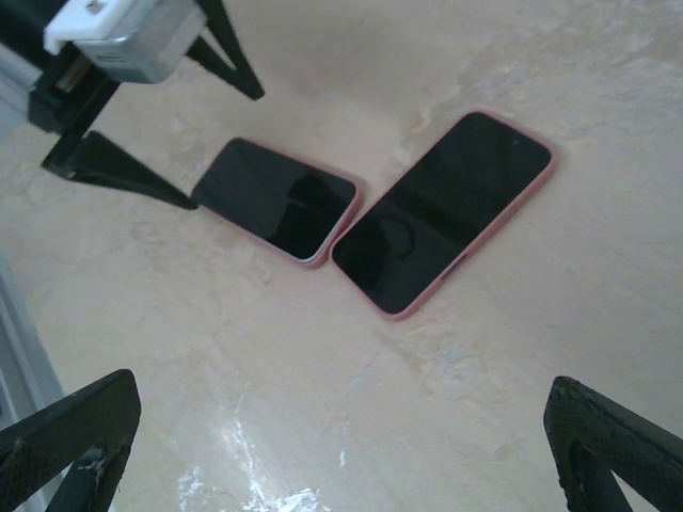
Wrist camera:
<question>To remove the part of the pink phone case at (x=546, y=173) from the shot by discarding one half, left or right, which half goes?</question>
<answer>Right.</answer>
<question>After a left-right mirror of this image, would the part of the pink phone case at (x=546, y=173) sit in the left or right half?</question>
<answer>Left.</answer>
